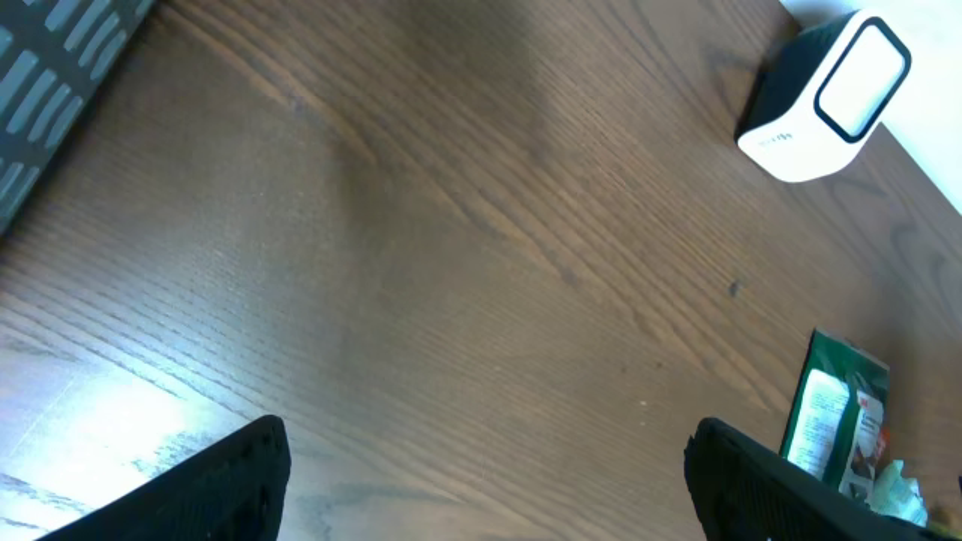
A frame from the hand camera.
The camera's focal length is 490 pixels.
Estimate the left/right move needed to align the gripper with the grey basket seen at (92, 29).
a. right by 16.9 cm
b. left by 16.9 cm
b
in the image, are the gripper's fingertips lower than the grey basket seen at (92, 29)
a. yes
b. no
a
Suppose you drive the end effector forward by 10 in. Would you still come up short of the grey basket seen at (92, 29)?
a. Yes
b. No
b
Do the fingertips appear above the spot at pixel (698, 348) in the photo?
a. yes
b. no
b
